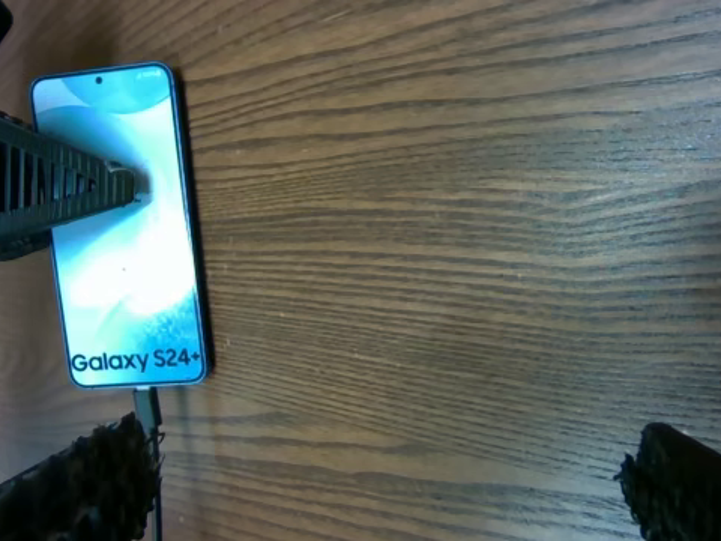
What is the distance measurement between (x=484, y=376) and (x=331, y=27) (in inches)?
5.56

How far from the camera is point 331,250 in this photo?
20.0 centimetres

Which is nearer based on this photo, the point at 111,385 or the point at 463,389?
the point at 463,389

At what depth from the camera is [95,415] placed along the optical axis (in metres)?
0.35

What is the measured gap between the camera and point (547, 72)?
13.9 centimetres

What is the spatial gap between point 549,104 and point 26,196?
19.9 centimetres

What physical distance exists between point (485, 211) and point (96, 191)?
0.16m

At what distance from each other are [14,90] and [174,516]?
0.31 meters

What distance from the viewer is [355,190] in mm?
189

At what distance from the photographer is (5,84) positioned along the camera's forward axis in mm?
372

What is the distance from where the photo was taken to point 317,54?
0.628 ft

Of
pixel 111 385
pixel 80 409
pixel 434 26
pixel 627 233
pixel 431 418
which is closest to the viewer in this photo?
pixel 627 233

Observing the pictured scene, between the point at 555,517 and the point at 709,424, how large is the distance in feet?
0.20

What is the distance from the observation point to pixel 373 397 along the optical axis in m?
0.20

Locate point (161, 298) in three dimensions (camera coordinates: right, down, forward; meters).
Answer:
(-0.099, 0.014, 0.255)

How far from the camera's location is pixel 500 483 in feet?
0.55

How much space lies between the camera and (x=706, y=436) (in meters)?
0.13

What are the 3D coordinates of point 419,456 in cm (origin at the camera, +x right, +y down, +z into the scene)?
(2.3, 7.2, 18.7)

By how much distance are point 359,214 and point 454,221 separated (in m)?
0.04

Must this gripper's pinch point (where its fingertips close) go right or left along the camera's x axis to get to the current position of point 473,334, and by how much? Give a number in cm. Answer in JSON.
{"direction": "right", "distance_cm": 3.1}

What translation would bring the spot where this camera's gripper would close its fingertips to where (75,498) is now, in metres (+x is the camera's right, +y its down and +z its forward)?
(-0.050, -0.001, -0.020)

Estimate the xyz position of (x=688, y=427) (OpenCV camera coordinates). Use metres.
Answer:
(0.092, 0.044, 0.128)

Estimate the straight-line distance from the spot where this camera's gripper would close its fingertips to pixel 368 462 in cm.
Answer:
11.8

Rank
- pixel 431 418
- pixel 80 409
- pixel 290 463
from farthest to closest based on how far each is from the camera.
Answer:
1. pixel 80 409
2. pixel 290 463
3. pixel 431 418

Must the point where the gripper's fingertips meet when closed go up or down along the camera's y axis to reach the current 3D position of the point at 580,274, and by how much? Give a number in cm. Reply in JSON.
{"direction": "up", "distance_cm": 3.3}

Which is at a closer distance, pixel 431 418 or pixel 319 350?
pixel 431 418

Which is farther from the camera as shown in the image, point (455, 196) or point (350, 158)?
point (350, 158)
